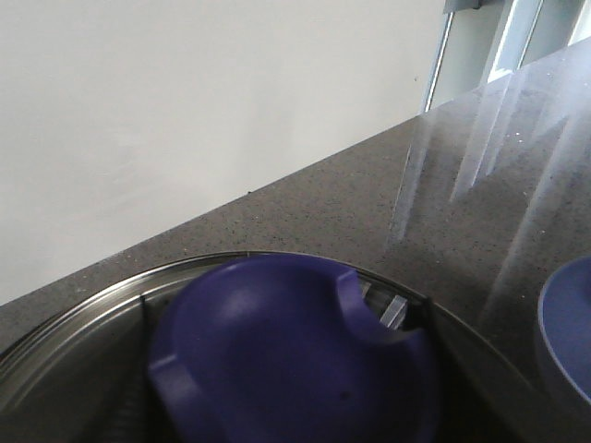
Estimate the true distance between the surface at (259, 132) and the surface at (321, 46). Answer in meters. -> 0.115
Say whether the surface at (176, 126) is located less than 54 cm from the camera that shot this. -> yes
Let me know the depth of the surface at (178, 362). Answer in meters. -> 0.085
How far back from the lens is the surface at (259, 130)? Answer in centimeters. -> 47.1
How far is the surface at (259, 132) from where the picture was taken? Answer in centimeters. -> 47.3
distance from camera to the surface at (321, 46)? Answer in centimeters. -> 48.7
